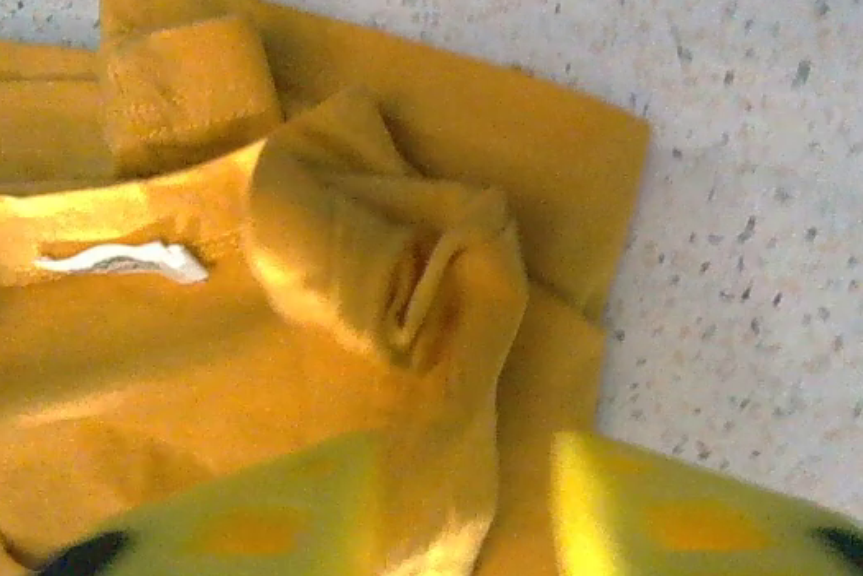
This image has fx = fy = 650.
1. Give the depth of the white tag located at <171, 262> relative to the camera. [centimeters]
Around 14.6 cm
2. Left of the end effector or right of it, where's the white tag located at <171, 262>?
Left
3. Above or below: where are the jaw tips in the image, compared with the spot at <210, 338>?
Below
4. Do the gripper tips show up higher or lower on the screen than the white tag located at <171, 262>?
Lower
